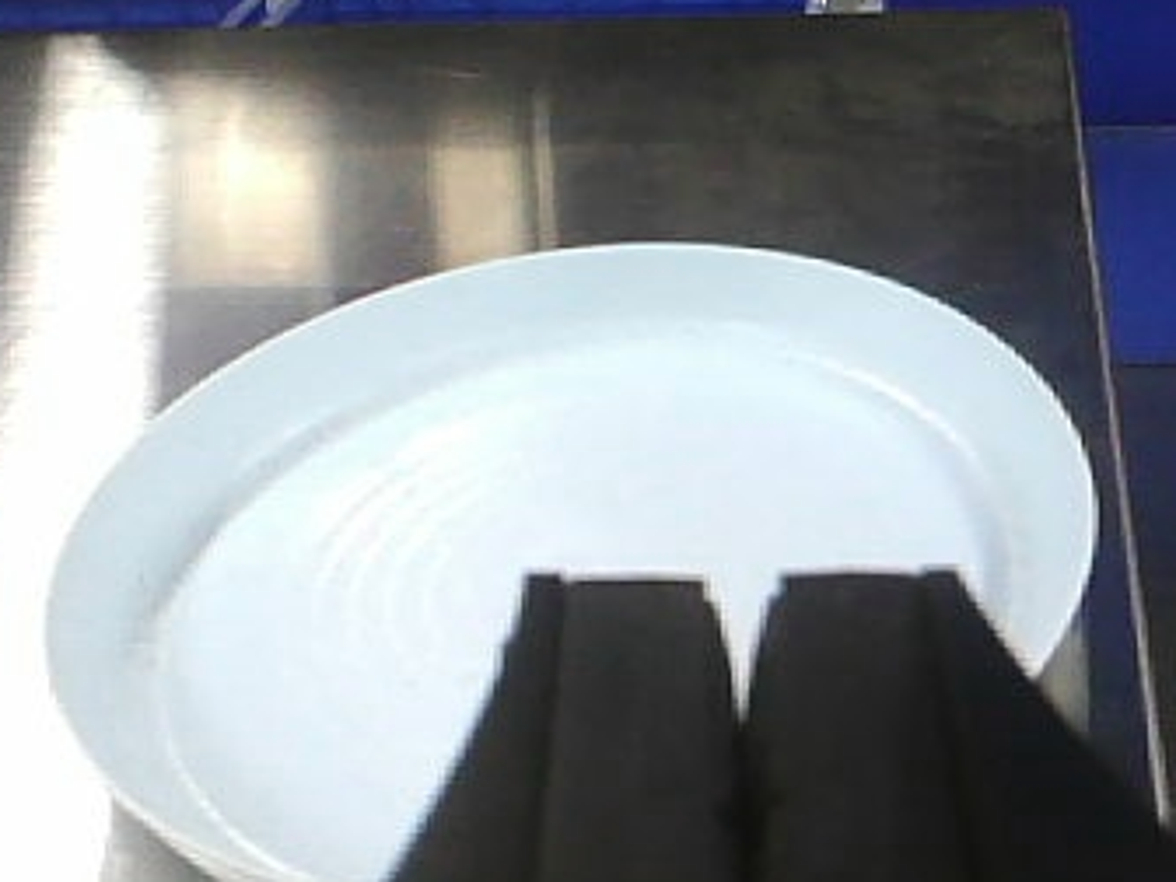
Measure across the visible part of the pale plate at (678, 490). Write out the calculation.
True size ≈ 18.0 cm
Endpoints: (72, 718), (1019, 362)
Apparent size = √((1019 − 72)² + (718 − 362)²) = 1012 px
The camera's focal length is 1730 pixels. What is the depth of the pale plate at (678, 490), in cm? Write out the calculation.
Distance = focal length × true size ÷ apparent size = 1730 × 18.0 ÷ 1012 = 30.8 cm
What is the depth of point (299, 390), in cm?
36.5
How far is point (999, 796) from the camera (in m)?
0.088
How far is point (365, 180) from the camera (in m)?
0.489
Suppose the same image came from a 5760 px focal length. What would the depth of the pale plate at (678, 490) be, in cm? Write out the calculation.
Distance = focal length × true size ÷ apparent size = 5760 × 18.0 ÷ 1012 = 102.5 cm
